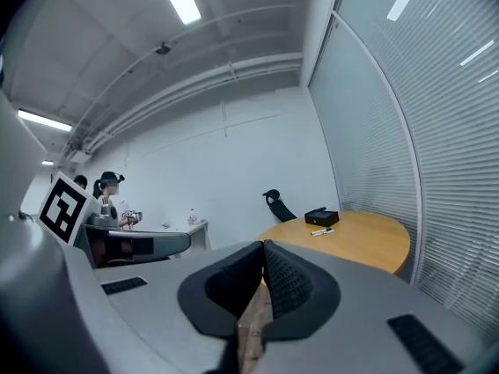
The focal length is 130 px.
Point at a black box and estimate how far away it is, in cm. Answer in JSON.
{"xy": [319, 217], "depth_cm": 101.2}
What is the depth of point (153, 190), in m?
2.243
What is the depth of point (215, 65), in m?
1.652
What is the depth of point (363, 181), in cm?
113.3
